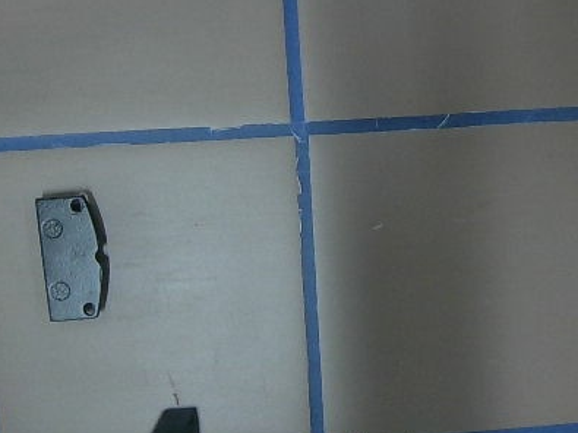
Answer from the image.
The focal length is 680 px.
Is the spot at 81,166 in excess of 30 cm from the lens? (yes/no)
yes

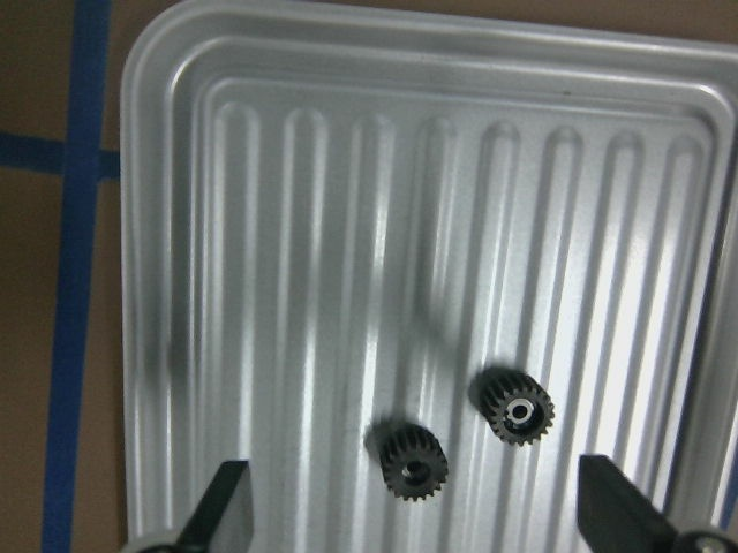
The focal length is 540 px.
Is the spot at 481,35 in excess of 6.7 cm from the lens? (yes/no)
yes

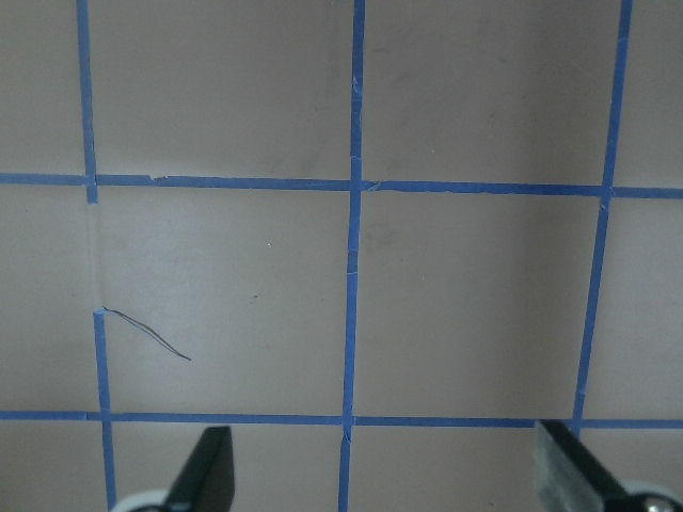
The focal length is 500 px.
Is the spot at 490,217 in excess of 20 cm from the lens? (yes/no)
yes

